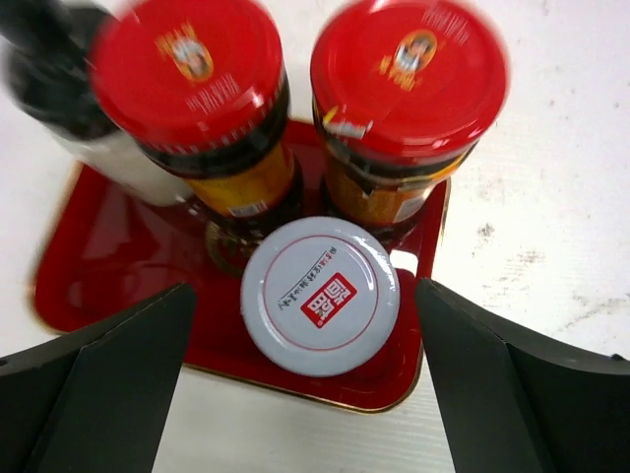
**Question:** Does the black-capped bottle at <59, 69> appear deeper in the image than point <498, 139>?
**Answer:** no

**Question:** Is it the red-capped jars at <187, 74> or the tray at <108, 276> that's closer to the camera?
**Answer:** the red-capped jars

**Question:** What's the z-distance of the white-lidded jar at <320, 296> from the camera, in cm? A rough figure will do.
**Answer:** about 15 cm

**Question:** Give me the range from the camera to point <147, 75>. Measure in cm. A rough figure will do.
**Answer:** about 13 cm

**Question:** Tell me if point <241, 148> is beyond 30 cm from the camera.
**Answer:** no

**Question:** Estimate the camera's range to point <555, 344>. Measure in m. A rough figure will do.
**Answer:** about 0.08 m

